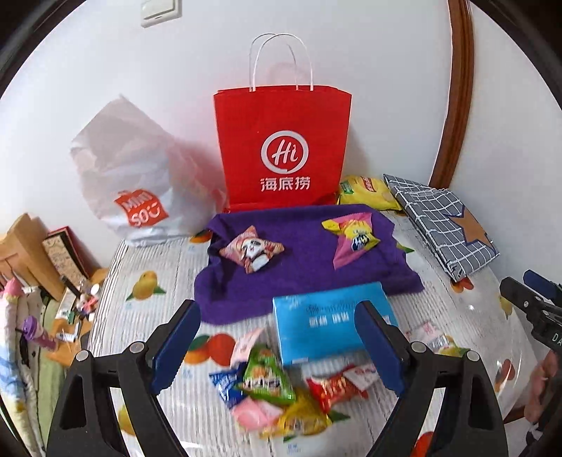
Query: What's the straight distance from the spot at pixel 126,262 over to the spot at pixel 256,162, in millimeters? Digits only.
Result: 344
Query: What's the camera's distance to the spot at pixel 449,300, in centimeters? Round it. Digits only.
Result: 31
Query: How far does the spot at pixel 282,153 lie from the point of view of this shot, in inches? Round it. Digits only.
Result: 14
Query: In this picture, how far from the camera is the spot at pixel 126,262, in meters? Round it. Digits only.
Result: 0.39
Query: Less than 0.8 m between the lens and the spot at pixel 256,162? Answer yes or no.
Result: Yes
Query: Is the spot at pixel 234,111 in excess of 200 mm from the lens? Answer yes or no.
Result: Yes
